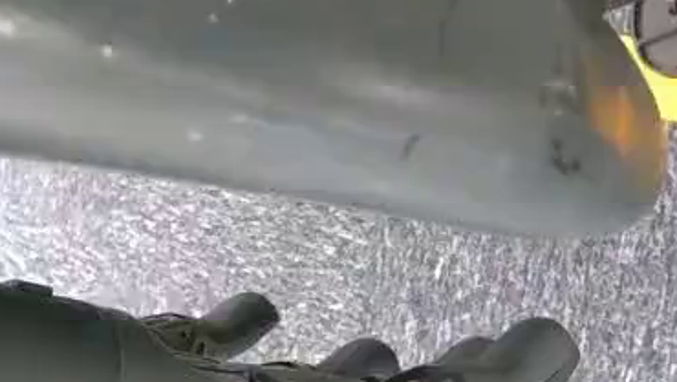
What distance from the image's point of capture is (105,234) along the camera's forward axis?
0.651m

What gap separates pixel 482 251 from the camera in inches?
16.07

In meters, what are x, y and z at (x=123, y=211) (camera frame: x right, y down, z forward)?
(-0.169, 0.015, 0.634)

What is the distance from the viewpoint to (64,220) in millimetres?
696

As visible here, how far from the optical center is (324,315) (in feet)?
1.589

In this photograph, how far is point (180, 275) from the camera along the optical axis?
1.908ft

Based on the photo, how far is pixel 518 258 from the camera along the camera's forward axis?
1.290 ft

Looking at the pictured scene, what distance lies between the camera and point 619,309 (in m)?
0.358

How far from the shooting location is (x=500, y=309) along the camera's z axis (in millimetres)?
401

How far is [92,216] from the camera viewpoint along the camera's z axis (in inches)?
26.19
